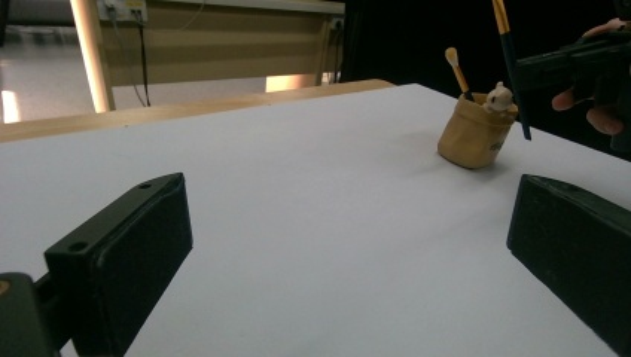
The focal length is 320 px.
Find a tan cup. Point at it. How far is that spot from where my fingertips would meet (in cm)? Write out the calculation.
Where the fingertips would meet: pixel (344, 184), depth ≈ 11.2 cm
Tan cup: pixel (478, 128), depth ≈ 38.1 cm
Ahead = object depth - fingertip depth = 38.1 - 11.2 = 26.9 cm
Right of the fingertips ≈ 18.3 cm
Down from the fingertips ≈ -6.1 cm
Straight-line distance = √(ahead² + right² + down²) = √(26.9² + 18.3² + (-6.1)²) = 33.1 cm
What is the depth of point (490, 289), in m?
0.241
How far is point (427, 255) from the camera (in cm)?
26.3
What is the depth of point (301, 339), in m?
0.186
